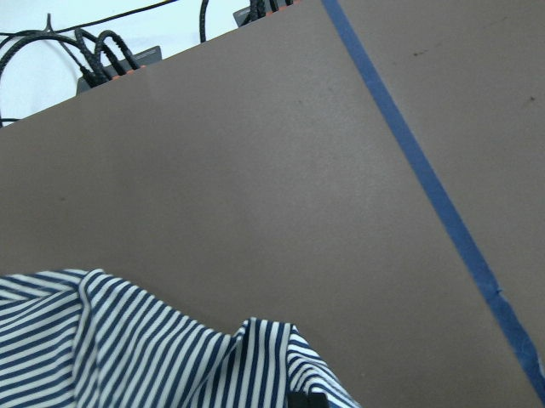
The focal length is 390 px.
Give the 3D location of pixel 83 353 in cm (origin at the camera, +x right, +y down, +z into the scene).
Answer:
(-10.1, 8.0, 20.9)

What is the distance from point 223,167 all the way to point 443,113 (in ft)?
0.45

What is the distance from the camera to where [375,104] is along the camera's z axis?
0.804 feet

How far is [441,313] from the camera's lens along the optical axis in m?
0.20

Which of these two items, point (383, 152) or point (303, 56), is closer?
point (383, 152)

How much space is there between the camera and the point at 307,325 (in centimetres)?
20.7

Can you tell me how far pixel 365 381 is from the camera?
19.4 centimetres

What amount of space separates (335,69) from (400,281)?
14.2cm

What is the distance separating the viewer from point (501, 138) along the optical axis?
0.22m

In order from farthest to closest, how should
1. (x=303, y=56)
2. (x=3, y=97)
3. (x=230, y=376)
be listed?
(x=3, y=97), (x=303, y=56), (x=230, y=376)

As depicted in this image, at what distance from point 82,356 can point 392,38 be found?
267 mm

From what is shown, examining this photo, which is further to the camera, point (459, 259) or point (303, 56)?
point (303, 56)

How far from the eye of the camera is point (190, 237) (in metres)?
0.24

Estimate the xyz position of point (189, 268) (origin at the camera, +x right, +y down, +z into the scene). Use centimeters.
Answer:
(-4.9, 3.8, 22.9)

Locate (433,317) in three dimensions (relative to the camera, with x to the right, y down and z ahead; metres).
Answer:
(0.081, 0.058, 0.198)

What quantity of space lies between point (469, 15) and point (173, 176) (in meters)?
0.22

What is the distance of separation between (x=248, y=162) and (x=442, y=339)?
0.477 ft

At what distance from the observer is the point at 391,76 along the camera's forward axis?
250 mm

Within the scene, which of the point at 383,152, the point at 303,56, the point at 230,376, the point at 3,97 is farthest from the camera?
the point at 3,97

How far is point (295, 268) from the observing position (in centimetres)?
21.9

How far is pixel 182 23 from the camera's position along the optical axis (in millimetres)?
418

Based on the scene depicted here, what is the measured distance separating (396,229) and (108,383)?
17.1cm

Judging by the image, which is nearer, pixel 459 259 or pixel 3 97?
pixel 459 259
